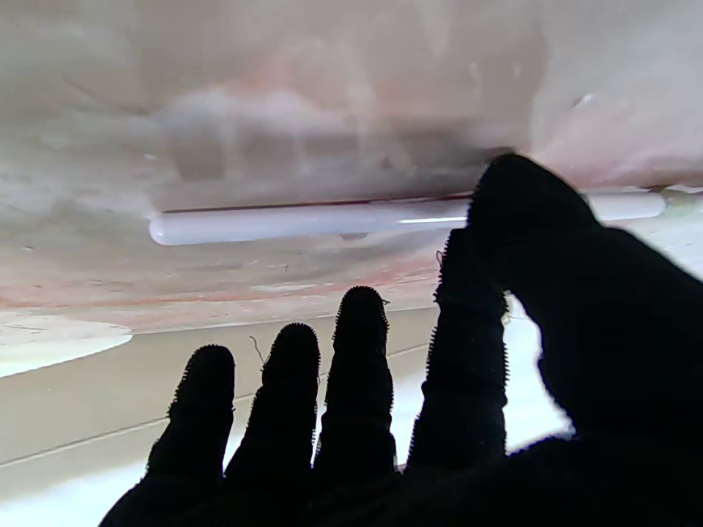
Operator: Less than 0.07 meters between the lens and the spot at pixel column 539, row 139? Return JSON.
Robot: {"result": false}
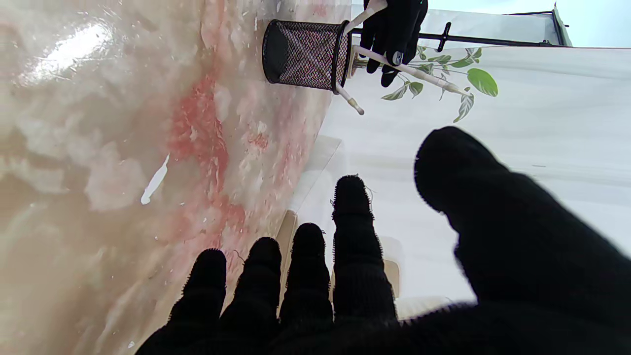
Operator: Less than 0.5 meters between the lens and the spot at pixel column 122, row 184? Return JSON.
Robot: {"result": true}
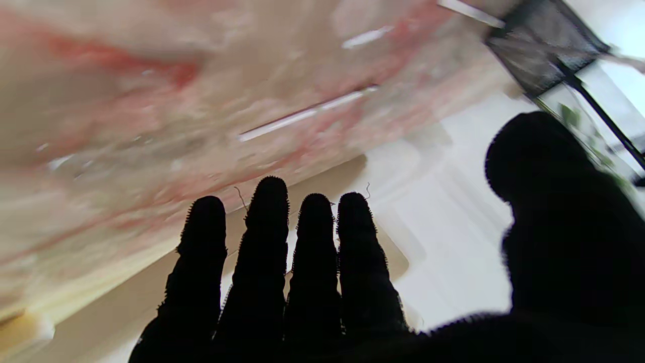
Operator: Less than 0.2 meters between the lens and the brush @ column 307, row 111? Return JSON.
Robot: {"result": false}
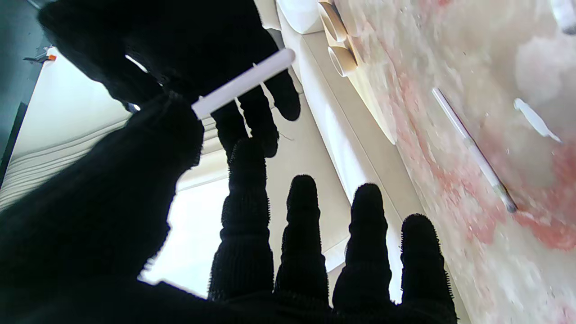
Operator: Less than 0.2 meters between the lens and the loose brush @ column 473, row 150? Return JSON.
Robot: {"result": false}
